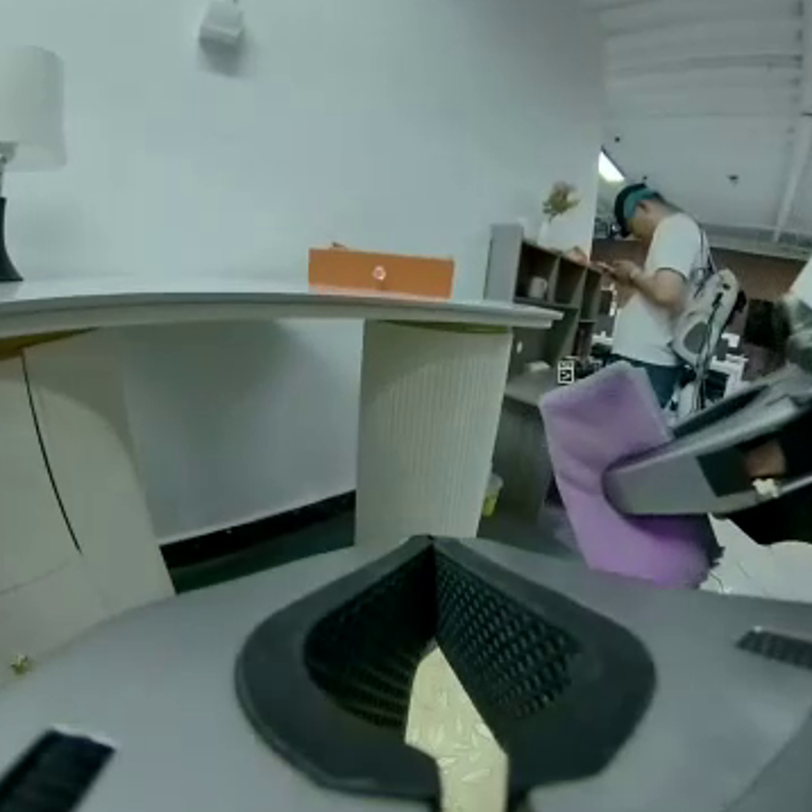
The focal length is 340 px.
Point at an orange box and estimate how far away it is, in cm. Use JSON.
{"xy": [341, 268], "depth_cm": 53.2}
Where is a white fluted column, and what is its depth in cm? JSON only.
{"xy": [432, 382], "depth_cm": 54.5}
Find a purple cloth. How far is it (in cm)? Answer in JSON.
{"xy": [604, 418], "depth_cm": 15.9}
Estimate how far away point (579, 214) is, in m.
1.691
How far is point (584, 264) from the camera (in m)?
1.552
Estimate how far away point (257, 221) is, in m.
0.722
